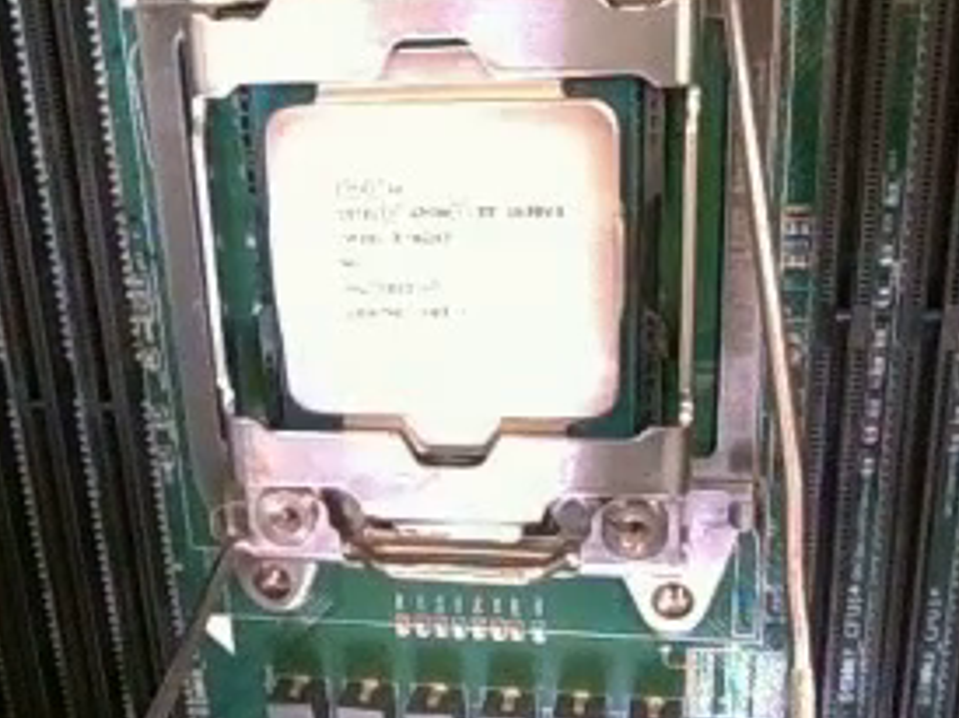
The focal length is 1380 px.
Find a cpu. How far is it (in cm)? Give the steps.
Location: (446, 253)
Edge pixels: (272, 280), (625, 267)
Size in the image = sqrt((625 - 272)**2 + (280 - 267)**2) = 353 px
Real size ~ 4.4 cm
Depth = focal length * real size / size in the image = 1380 * 4.4 / 353 = 17.2 cm
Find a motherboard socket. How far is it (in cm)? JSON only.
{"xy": [208, 253], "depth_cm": 17.4}
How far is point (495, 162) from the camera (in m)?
0.160
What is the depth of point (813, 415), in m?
0.171
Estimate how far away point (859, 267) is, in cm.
16.2
